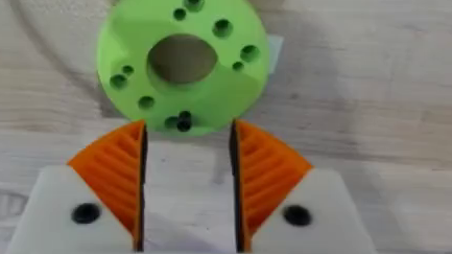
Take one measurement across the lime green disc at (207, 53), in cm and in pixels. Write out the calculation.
True size ≈ 8.5 cm
Edge pixels: (98, 53), (267, 53)
Size in the image = 267 - 98 = 169 px
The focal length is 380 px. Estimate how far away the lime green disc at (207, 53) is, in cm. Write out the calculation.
Depth = focal length · true size / size in the image = 380 · 8.5 / 169 = 19.1 cm
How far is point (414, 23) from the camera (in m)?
0.20
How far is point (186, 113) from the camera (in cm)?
21.3
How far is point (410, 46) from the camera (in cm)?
21.0
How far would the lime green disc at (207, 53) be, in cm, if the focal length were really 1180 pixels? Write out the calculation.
Depth = focal length · true size / size in the image = 1180 · 8.5 / 169 = 59.3 cm
